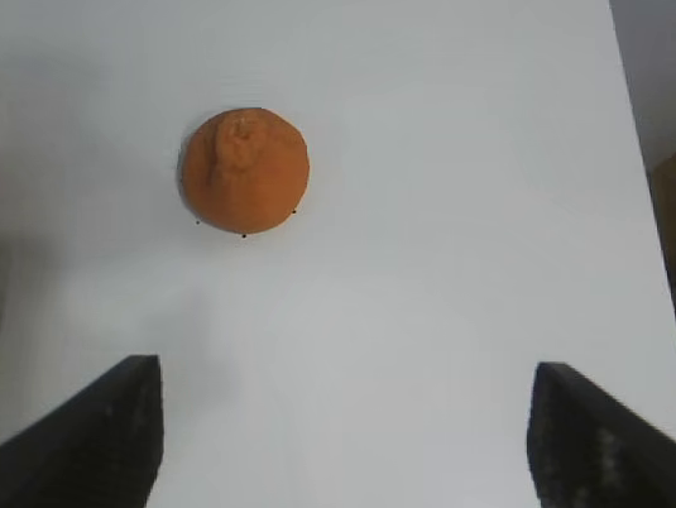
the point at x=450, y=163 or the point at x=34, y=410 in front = The point at x=34, y=410
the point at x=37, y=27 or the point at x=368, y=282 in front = The point at x=368, y=282
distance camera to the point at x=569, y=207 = 0.448 meters
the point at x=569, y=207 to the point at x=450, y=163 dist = 0.087 meters
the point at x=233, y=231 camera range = 0.431 meters
